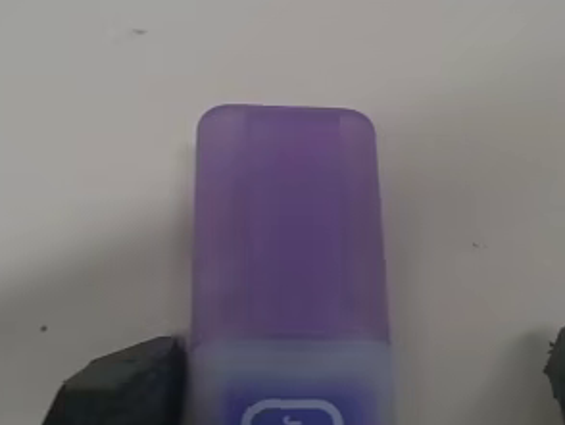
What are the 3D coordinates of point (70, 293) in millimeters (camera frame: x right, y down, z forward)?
(-31, 12, 112)

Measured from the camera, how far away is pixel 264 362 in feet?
0.29

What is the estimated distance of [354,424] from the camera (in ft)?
0.28

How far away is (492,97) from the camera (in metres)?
0.13

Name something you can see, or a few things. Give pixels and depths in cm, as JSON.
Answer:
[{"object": "highlighter", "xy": [285, 406], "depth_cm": 8.7}]

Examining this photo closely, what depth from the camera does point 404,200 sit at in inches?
4.70

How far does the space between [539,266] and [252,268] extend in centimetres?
4.6

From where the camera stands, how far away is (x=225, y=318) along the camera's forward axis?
94mm

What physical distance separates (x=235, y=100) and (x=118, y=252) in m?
0.03

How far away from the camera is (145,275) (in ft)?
0.37

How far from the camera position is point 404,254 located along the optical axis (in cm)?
11.5

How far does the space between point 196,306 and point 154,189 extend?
0.095ft

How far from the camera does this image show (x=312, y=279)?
9.6 centimetres

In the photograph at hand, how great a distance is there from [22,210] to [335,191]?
0.05 m

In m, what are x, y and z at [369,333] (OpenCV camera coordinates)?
(0.011, 0.015, 0.093)
